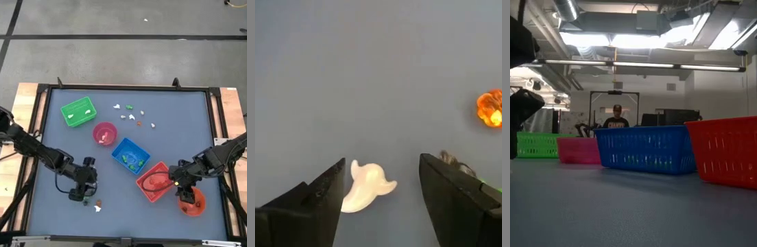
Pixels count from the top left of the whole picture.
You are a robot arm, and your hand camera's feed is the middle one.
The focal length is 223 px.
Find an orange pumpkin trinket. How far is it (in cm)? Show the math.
Position in the image: (498, 108)
Edge pixels: (498, 89), (498, 127)
Size in the image = 127 - 89 = 38 px
Physical size: about 2.3 cm
Depth = focal length * physical size / size in the image = 223 * 2.3 / 38 = 13.5 cm
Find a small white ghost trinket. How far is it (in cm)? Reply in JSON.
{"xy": [367, 186], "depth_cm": 11.8}
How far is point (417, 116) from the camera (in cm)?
13.6
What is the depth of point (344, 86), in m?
0.140
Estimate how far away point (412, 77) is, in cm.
14.3
